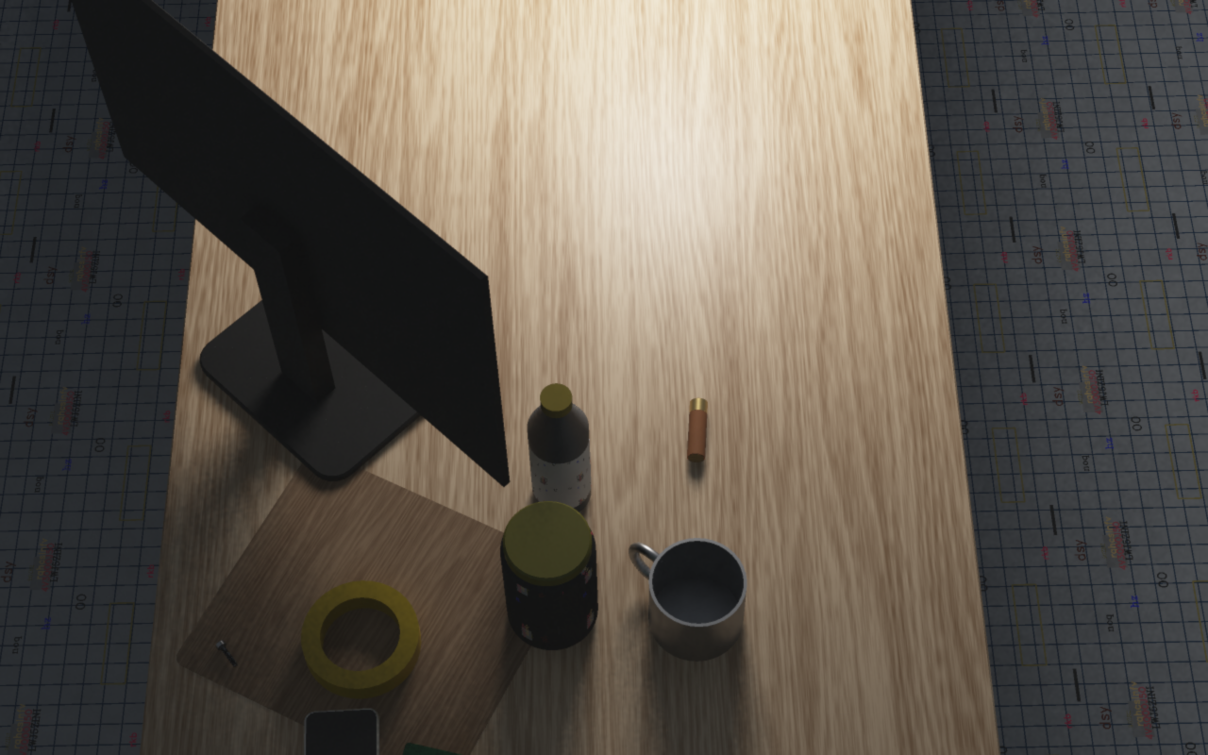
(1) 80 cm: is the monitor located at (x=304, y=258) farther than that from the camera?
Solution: yes
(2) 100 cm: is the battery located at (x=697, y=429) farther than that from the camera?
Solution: yes
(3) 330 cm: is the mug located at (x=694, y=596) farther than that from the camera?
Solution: no
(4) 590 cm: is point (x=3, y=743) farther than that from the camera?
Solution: no
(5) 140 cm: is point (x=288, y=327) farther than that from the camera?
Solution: yes
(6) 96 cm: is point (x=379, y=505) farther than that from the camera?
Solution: yes
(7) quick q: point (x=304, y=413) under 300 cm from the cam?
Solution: yes
